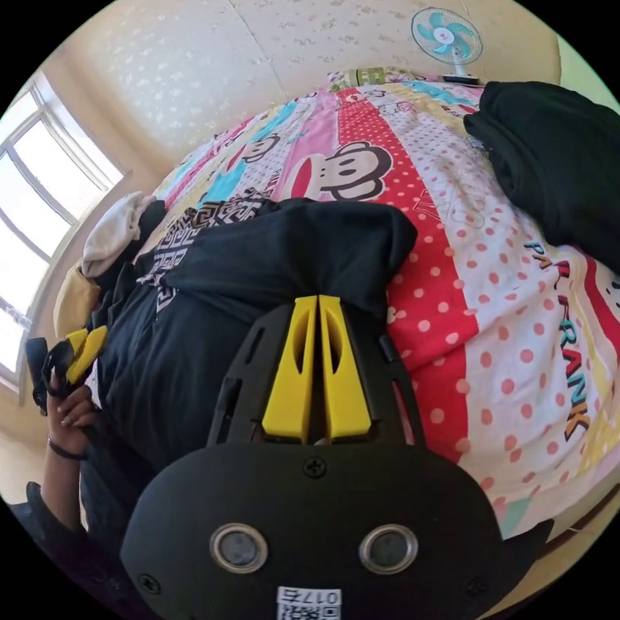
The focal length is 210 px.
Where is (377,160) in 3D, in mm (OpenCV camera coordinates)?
(115, -256, 289)

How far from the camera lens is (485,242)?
145mm

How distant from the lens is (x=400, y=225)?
14.8cm

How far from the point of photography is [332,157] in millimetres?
355

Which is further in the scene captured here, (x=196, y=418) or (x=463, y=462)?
(x=196, y=418)

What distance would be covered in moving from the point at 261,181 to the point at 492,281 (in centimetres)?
48.4

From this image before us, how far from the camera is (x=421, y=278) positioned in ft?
0.522

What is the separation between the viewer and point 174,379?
0.197 metres

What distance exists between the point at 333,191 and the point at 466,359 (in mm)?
288

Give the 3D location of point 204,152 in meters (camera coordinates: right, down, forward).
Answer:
(-0.764, -1.124, 1.104)

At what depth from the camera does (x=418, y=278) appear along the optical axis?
160mm

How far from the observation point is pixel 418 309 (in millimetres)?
146

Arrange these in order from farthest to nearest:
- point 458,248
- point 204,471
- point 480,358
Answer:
point 458,248
point 480,358
point 204,471

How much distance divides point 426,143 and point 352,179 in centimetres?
18.2

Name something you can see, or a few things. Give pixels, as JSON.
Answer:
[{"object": "cartoon-print polka-dot bedspread", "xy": [519, 360]}]

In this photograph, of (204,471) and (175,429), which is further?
(175,429)

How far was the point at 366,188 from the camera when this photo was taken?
257mm

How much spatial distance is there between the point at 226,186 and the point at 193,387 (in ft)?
1.753
